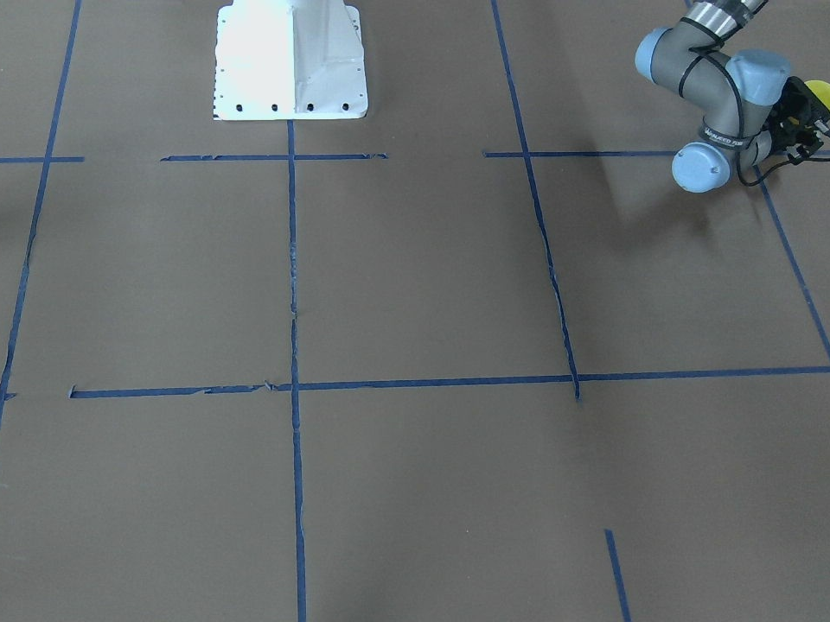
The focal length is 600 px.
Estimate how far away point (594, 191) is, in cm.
100.4
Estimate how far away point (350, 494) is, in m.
0.781
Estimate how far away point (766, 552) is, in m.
0.771
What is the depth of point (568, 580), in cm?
74.6
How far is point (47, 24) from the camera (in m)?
1.091
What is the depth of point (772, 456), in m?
0.820
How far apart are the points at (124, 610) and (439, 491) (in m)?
0.414
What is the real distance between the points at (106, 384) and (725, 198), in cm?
102.8
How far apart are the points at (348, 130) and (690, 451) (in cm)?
71.5
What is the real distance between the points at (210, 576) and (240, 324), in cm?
33.8
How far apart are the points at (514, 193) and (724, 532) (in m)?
0.569
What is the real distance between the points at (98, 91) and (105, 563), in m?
0.768
